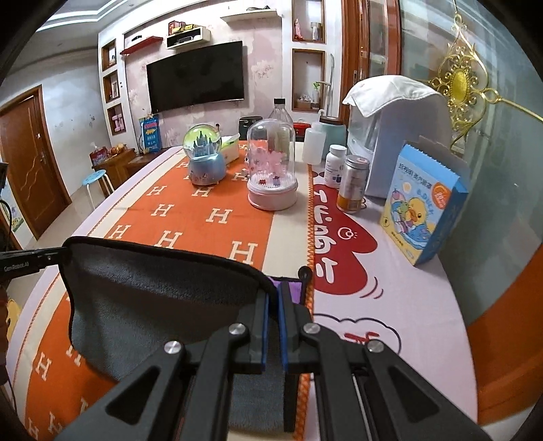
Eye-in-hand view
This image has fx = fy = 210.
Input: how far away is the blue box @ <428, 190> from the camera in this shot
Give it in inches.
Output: 9.5 in
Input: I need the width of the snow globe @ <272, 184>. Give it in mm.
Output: 93 mm
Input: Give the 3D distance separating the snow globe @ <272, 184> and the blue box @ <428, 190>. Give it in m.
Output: 0.287 m
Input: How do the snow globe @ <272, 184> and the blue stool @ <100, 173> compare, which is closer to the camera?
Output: the snow globe
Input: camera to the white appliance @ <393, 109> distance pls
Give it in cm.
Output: 29.6 cm
